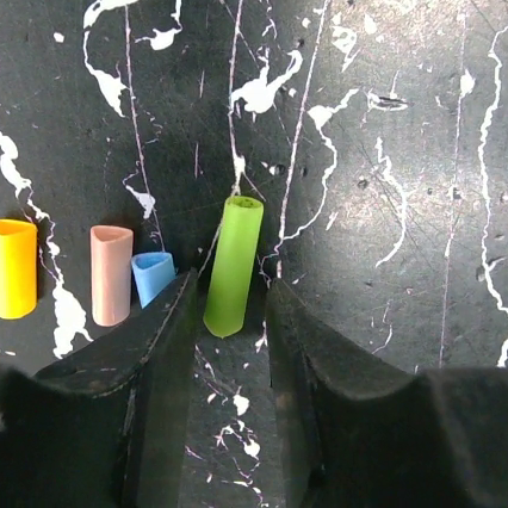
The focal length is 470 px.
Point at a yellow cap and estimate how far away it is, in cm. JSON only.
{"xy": [14, 239], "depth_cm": 14.0}
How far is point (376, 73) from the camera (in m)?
0.125
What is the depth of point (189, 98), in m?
0.130
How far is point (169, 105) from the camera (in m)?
0.131
